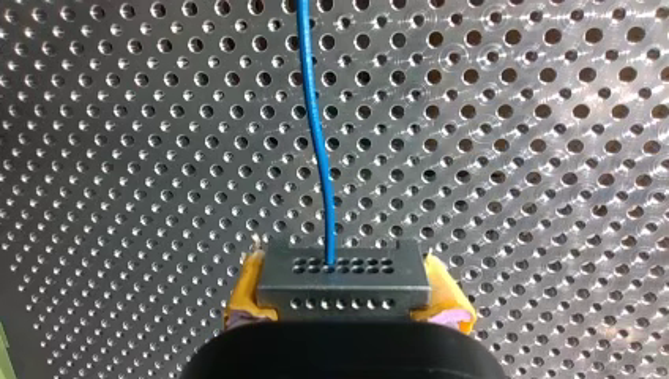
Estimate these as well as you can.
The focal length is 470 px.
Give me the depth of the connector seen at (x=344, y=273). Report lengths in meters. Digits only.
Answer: 0.13
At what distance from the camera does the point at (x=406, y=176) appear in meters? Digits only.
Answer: 0.30
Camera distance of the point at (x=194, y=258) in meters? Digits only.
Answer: 0.36
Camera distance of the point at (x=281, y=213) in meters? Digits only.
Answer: 0.32
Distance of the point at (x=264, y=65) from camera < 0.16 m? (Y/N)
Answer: N
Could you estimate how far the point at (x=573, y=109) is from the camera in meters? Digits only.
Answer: 0.27
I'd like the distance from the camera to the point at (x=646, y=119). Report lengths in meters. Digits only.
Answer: 0.26
